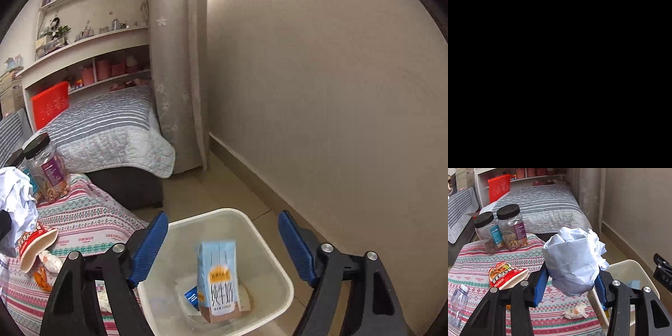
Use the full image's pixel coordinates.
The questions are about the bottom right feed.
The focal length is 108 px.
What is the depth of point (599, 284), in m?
0.08
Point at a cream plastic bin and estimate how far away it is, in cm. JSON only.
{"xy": [640, 269], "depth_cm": 33.6}
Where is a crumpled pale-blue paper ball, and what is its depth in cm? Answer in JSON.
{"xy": [574, 260], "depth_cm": 8.5}
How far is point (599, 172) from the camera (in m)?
0.56
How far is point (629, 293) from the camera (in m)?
0.06
